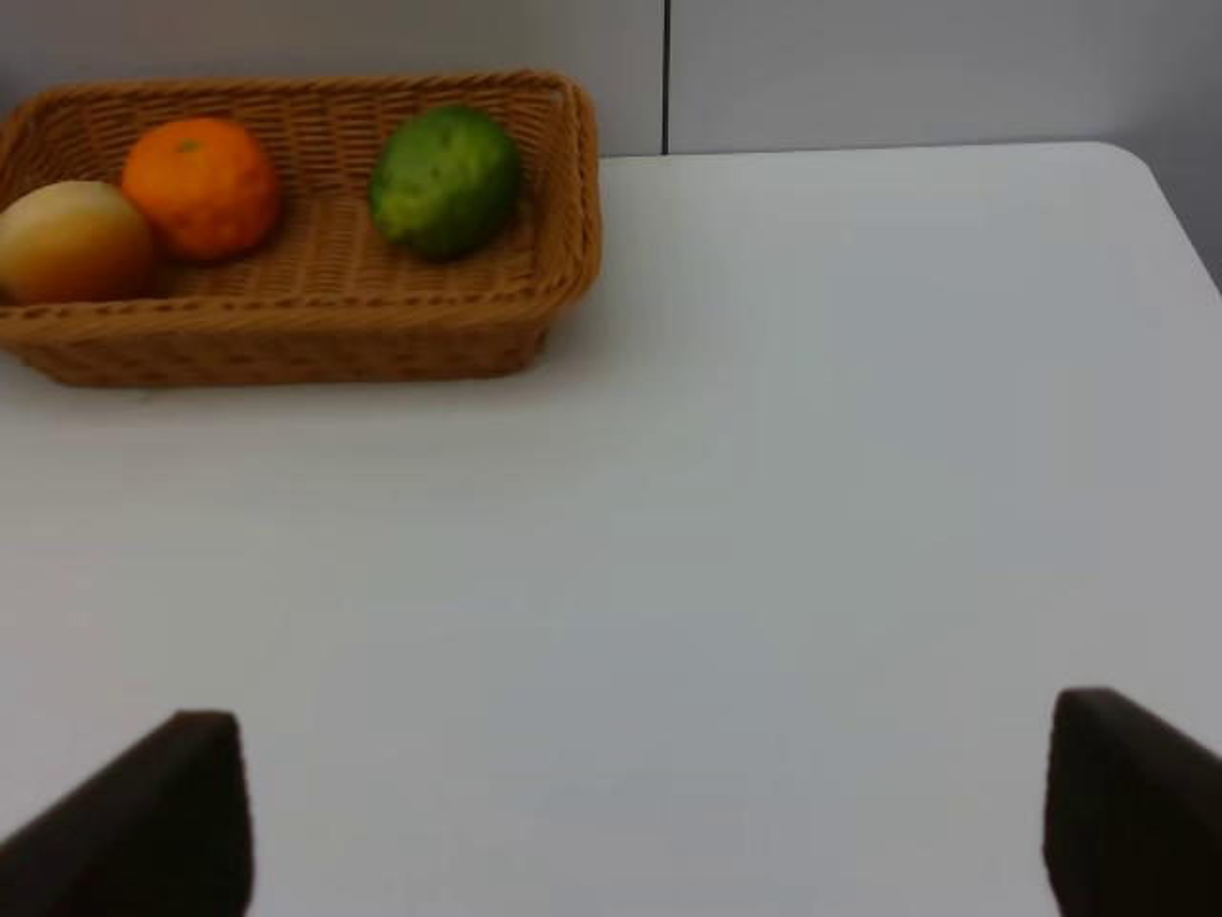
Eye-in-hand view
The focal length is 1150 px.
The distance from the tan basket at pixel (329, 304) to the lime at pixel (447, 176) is 11 cm.
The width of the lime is 7 cm.
